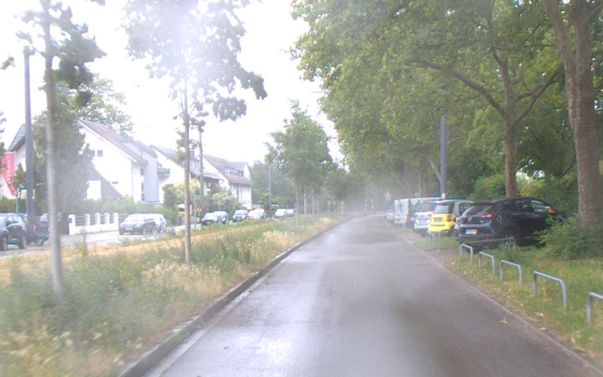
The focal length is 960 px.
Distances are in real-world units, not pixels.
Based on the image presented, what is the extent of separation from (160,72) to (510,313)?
24.4 ft

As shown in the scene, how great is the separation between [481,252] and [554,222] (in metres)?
2.17

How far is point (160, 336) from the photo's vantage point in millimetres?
10090

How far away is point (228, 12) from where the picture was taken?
17.6 meters

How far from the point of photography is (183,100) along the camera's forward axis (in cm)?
1784

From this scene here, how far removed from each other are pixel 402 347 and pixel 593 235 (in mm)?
13794

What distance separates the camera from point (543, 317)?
12.2m

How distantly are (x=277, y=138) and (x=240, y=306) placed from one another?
37.2 m

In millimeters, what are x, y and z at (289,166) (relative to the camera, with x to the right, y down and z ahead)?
(-595, -1111, 50518)

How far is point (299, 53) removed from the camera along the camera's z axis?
3721 centimetres

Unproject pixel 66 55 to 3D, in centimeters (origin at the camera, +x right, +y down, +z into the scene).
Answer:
(-250, -136, 1053)

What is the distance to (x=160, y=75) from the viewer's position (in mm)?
16860

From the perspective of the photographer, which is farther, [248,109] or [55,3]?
[248,109]

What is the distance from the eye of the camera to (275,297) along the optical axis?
604 inches

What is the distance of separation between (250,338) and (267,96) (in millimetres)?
8691

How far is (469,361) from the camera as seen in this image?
30.0 feet

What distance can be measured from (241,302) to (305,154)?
118ft

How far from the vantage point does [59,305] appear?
961cm

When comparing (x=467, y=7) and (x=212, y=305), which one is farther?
(x=467, y=7)

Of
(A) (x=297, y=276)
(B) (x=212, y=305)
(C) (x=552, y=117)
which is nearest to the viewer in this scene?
(B) (x=212, y=305)

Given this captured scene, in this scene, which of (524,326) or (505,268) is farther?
(505,268)

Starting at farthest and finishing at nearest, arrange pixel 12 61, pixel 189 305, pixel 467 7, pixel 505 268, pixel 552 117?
1. pixel 552 117
2. pixel 467 7
3. pixel 505 268
4. pixel 189 305
5. pixel 12 61

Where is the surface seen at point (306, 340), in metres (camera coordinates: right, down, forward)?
(0.06, 1.56, 10.31)
